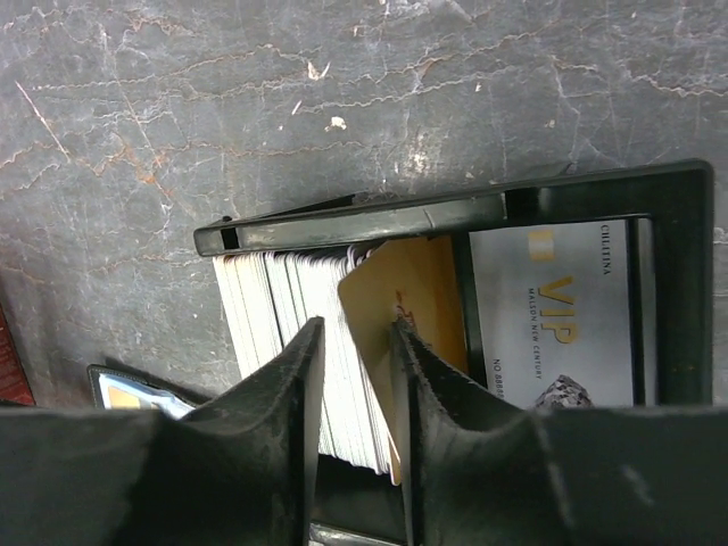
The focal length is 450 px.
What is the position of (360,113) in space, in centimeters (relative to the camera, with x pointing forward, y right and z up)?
(19.5, -0.1, 7.1)

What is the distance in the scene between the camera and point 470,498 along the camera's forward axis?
5.6cm

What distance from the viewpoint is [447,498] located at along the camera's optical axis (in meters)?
0.061

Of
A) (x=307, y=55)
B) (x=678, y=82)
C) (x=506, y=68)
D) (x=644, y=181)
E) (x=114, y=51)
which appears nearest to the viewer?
(x=644, y=181)

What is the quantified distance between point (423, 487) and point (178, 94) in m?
0.239

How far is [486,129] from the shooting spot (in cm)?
17.3

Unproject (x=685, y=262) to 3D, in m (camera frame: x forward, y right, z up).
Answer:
(0.086, 0.063, 0.002)

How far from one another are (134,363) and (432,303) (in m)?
0.262

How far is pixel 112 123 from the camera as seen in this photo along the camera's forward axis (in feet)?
0.885

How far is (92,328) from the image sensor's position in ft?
1.123

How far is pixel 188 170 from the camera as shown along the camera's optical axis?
0.823 feet

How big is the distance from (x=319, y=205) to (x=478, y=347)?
0.295 ft

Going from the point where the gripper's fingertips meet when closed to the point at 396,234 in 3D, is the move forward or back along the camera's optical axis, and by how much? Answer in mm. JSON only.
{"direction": "back", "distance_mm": 32}

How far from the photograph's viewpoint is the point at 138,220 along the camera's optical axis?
282 millimetres

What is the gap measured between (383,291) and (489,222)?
0.045 metres

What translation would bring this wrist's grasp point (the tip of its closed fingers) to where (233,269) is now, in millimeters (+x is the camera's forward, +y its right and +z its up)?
(27, -49, 20)

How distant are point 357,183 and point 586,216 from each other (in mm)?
125

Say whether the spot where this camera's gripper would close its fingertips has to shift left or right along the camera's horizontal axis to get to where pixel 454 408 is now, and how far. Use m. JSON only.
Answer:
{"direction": "right", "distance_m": 0.018}

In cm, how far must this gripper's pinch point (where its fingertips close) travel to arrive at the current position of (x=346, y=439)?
5.3

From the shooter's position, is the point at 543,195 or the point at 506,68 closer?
the point at 543,195

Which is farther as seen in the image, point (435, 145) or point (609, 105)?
point (435, 145)

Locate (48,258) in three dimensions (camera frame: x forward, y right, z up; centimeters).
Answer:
(34.5, -24.5, 1.2)

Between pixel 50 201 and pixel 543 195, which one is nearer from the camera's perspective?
pixel 543 195

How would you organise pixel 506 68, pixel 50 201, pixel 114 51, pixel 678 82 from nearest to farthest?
pixel 678 82 < pixel 506 68 < pixel 114 51 < pixel 50 201

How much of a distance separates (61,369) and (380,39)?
1.245ft

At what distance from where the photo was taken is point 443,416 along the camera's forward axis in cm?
6.9

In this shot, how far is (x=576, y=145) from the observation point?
0.161m
